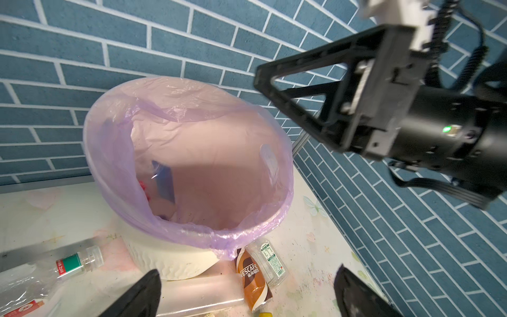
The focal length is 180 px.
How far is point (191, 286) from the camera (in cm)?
34.6
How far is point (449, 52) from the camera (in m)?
0.463
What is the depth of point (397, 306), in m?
0.633
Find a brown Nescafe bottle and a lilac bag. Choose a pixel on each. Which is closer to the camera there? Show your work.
Brown Nescafe bottle: pixel (257, 293), depth ≈ 38.1 cm
Lilac bag: pixel (173, 123), depth ≈ 34.0 cm
Compare the depths: 34.0 < 38.1
Closer to the camera: lilac bag
